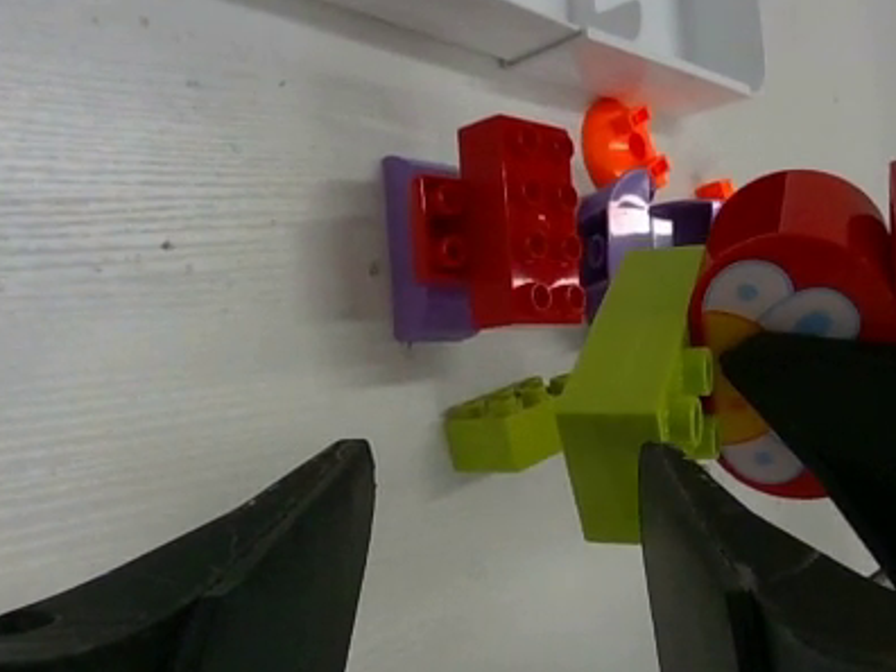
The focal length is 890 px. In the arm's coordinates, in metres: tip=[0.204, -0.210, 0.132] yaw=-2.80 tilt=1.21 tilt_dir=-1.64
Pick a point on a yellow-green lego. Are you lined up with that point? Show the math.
Yellow-green lego: at (641, 383)
Where the gripper would land if lowered straight down: (176, 473)
Error right in the image ≈ 0.022 m
Error up in the image ≈ 0.014 m
Image right, in the arm's axes = (cos(yaw), sin(yaw)) = (cos(-2.80), sin(-2.80)) = (-0.942, -0.335)
Image up, in the arm's axes = (-sin(yaw), cos(yaw)) = (0.335, -0.942)
Move = error right × image right + error up × image up = 0.022 × (-0.942, -0.335) + 0.014 × (0.335, -0.942) = (-0.016, -0.021) m
New position = tip + move = (0.204, -0.210) + (-0.016, -0.021) = (0.188, -0.231) m
Length of the move = √((-0.016)² + (-0.021)²) = 0.026 m
Lined up (within 0.02 m)? 0.026 ≥ 0.02, so no
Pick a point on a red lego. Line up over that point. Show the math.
Red lego: at (526, 247)
Where the gripper would land if lowered straight down: (176, 473)
Error right in the image ≈ 0.074 m
Error up in the image ≈ 0.066 m
Image right, in the arm's axes = (cos(yaw), sin(yaw)) = (cos(-2.80), sin(-2.80)) = (-0.942, -0.335)
Image up, in the arm's axes = (-sin(yaw), cos(yaw)) = (0.335, -0.942)
Move = error right × image right + error up × image up = 0.074 × (-0.942, -0.335) + 0.066 × (0.335, -0.942) = (-0.048, -0.087) m
New position = tip + move = (0.204, -0.210) + (-0.048, -0.087) = (0.156, -0.297) m
Length of the move = √((-0.048)² + (-0.087)²) = 0.099 m
Lined up to begin with (within 0.02 m)? 0.099 ≥ 0.02, so no
